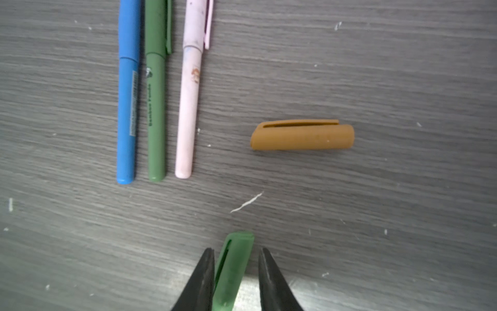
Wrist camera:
Operator: Would nudging the green cap at 239,242 rightward in the camera's view give it more room from the blue pen at 123,108?
Robot: Yes.
Operator: Would the centre of the photo get closer to the blue pen at 123,108 if the blue pen at 123,108 were nudged slightly leftward?
Robot: No.
